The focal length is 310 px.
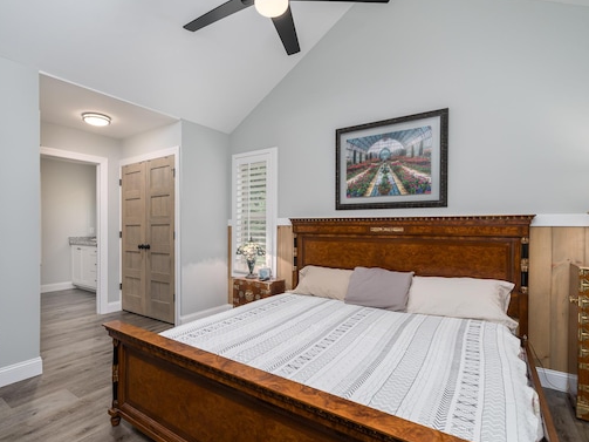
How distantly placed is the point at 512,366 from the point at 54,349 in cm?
371

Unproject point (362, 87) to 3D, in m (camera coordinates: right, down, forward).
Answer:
(0.69, -1.39, 3.33)

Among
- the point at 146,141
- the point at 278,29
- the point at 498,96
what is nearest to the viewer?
the point at 278,29

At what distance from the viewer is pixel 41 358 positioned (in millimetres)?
2626

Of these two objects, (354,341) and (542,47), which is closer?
(354,341)

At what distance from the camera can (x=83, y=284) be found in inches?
218

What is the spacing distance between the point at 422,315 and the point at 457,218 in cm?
94

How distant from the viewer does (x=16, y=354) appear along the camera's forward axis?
234 cm

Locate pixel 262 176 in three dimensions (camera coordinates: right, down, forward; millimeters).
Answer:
(-427, -574, 4024)

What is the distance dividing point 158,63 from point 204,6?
0.72 m

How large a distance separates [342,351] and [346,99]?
268 centimetres

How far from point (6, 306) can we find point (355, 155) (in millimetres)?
3391

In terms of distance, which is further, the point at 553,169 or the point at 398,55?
the point at 398,55

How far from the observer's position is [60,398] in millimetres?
2122

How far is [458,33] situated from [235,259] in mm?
3416

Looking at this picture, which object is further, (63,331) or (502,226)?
(63,331)

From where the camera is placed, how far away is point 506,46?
2703mm

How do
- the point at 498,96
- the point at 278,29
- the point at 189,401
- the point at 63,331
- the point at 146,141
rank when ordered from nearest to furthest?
the point at 189,401 < the point at 278,29 < the point at 498,96 < the point at 63,331 < the point at 146,141

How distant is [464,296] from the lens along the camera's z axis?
2.43 metres

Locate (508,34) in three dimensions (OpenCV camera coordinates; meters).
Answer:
(1.73, -1.51, 2.70)

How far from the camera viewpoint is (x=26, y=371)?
7.78 ft

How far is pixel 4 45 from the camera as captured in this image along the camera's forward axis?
7.36 feet

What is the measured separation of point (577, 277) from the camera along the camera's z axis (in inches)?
87.3
